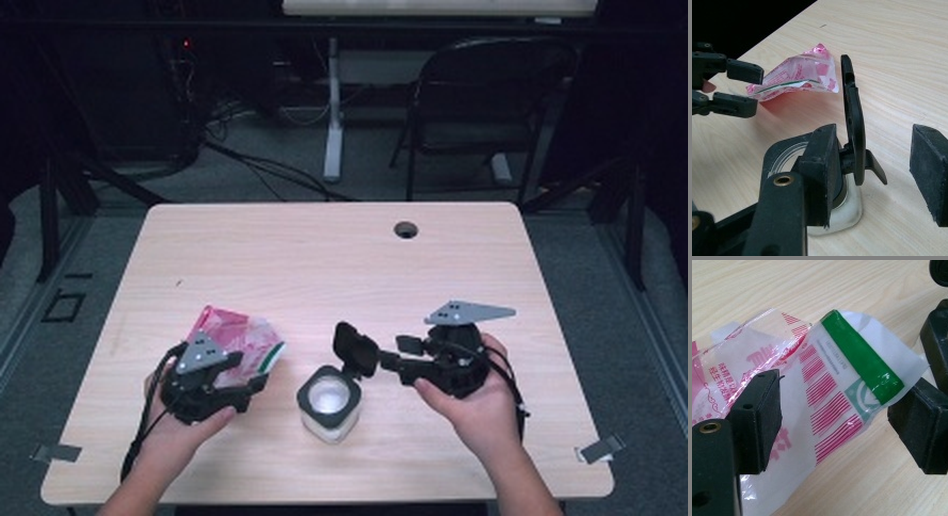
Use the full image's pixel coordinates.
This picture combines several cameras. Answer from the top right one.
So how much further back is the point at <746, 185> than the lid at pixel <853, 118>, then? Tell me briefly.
The point at <746, 185> sits 21.2 centimetres further back.
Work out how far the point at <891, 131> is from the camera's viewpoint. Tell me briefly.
I'd say 28.9 centimetres.
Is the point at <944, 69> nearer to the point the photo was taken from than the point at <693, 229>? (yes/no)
no
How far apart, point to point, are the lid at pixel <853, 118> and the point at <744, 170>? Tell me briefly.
Approximately 26.5 centimetres.
